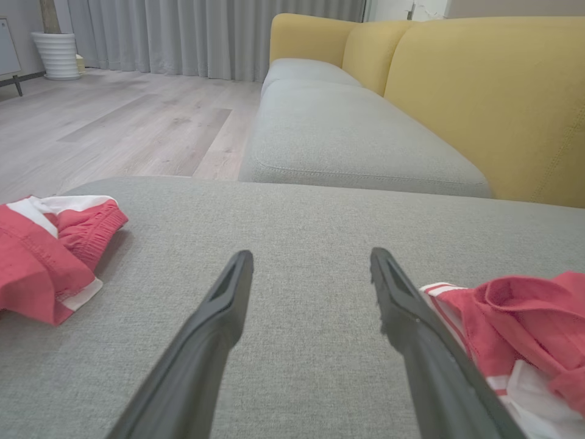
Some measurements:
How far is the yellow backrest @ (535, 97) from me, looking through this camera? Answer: 0.595m
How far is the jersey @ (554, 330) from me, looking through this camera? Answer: 0.146m
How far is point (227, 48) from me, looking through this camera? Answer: 3.396m
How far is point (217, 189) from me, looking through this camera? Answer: 0.419m
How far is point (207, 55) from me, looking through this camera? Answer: 3.441m
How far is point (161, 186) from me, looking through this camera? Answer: 0.418m
